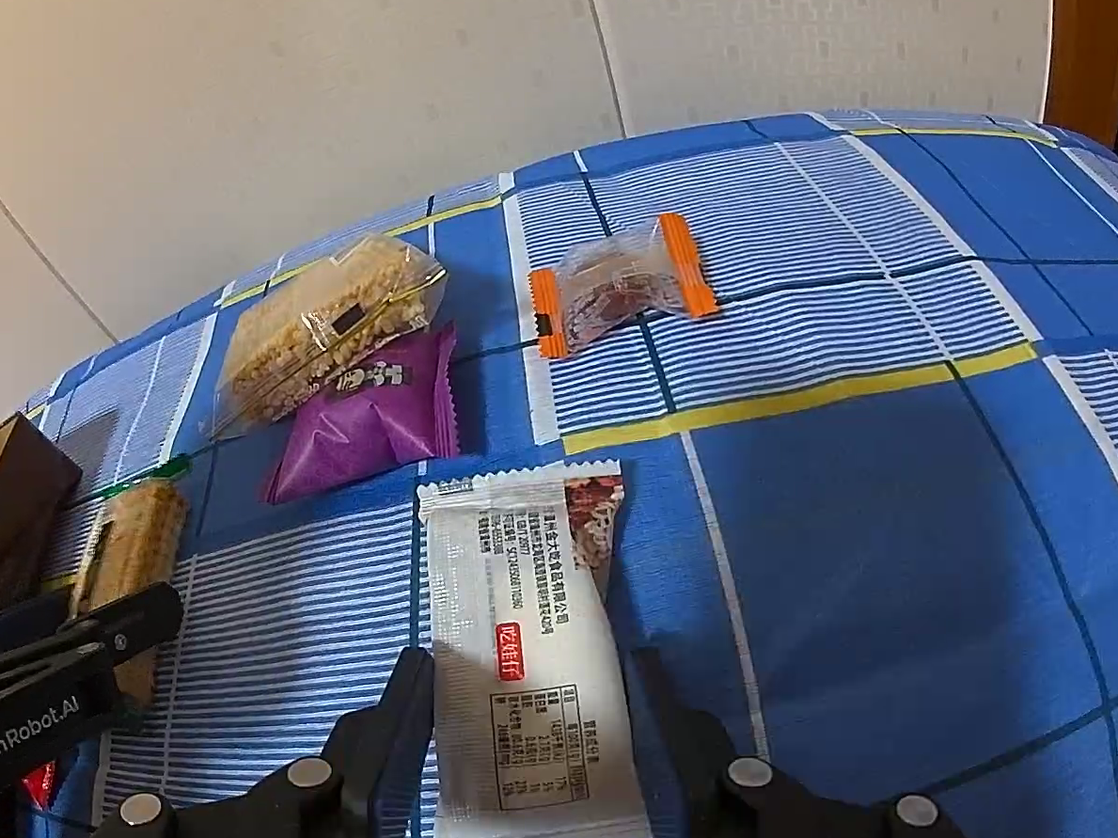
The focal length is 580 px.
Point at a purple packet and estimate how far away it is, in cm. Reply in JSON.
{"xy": [390, 414], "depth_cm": 15.7}
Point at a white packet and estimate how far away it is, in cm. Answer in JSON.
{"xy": [531, 711], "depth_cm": 10.9}
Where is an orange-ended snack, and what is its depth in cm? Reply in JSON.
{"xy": [605, 282], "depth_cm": 17.1}
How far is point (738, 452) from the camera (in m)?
0.146
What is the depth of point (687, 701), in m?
0.118
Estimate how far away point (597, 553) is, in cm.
13.1
